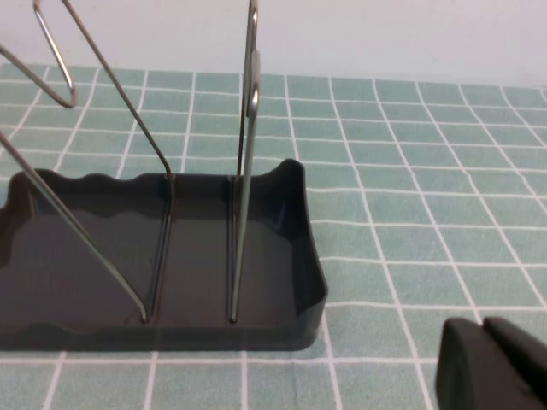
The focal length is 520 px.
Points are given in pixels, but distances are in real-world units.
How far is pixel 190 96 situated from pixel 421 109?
0.26m

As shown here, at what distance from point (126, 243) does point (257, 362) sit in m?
0.13

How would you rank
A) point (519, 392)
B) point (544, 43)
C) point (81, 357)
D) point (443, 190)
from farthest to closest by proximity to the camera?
1. point (544, 43)
2. point (443, 190)
3. point (81, 357)
4. point (519, 392)

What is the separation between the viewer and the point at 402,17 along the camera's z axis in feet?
1.99

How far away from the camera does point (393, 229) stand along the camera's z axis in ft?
1.35

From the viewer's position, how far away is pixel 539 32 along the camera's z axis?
2.131 feet

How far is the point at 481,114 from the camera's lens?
596 mm

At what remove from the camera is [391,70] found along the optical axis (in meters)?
0.65

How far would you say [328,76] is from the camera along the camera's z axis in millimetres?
637

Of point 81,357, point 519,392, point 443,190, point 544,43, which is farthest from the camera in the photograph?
point 544,43

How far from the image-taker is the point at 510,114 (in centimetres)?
60.6

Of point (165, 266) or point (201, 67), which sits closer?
point (165, 266)

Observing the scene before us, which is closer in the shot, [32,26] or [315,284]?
[315,284]

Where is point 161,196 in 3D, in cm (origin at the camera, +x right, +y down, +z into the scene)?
(-8.5, -1.5, 40.4)

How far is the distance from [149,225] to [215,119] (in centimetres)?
17.6

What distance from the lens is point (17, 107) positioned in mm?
497

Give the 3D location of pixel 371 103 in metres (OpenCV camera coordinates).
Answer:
(0.112, -0.127, 0.585)

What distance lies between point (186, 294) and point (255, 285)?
0.151ft

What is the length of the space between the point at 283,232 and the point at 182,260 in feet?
0.28

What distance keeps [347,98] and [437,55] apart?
0.15 meters

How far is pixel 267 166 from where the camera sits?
0.47 m

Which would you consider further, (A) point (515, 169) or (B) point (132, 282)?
(A) point (515, 169)

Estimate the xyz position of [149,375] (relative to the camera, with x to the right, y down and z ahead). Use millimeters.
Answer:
(-68, 89, 290)
